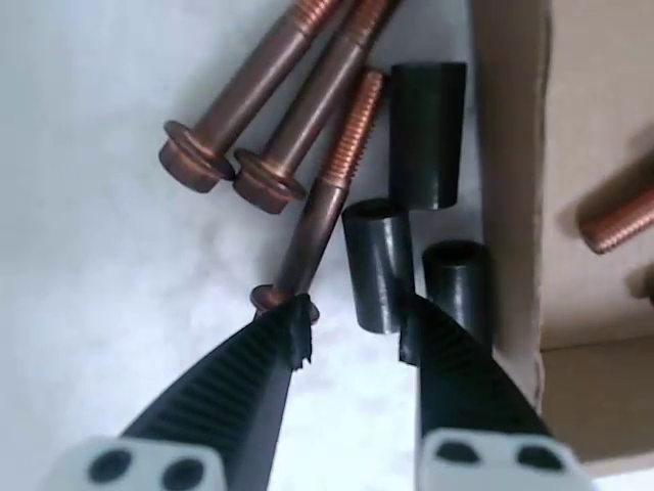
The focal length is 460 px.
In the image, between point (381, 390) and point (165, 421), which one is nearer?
point (165, 421)

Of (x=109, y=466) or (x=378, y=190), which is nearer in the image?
(x=109, y=466)

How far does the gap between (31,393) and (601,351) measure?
7.74 inches

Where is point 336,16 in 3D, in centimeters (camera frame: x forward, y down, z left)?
(12.3, -6.1, 0.0)

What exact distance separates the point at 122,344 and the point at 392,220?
101 mm

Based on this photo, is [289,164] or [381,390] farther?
[381,390]

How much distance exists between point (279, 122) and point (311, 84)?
0.017m

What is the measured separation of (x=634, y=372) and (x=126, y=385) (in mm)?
167

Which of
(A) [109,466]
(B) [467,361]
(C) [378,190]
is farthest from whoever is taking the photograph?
(C) [378,190]

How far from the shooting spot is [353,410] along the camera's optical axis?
174mm

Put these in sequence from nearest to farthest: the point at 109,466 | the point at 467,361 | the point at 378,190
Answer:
the point at 109,466
the point at 467,361
the point at 378,190

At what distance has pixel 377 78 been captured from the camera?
0.123m

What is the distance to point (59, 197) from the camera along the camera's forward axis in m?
0.134

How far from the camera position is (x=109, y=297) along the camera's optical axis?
0.148 metres

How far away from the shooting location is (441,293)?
0.446ft

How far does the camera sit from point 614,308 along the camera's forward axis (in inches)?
6.24

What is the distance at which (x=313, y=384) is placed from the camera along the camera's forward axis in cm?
16.8

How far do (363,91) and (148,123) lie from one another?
2.37 inches

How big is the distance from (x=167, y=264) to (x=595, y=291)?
0.141m

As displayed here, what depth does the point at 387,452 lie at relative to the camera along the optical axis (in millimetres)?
181

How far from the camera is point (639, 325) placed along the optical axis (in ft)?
0.529

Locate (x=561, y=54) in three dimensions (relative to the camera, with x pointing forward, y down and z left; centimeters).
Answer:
(13.0, -5.4, -6.3)

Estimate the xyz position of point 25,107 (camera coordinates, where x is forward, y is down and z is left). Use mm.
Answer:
(123, -37, 83)
